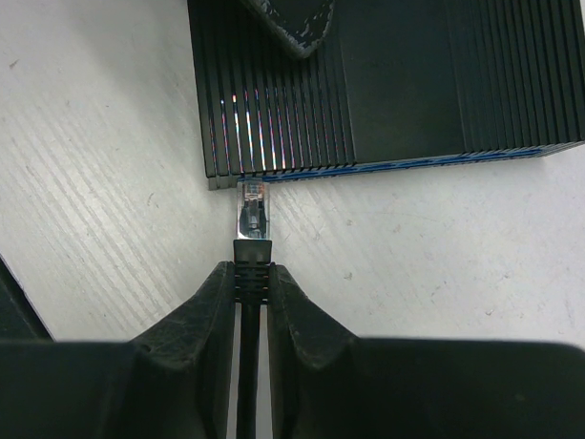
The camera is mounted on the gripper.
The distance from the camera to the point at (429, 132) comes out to 15 cm.
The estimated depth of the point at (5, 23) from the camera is 15 cm.
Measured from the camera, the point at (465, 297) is 17 cm away.
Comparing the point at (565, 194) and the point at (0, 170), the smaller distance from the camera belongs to the point at (0, 170).
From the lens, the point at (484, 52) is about 15 cm away.
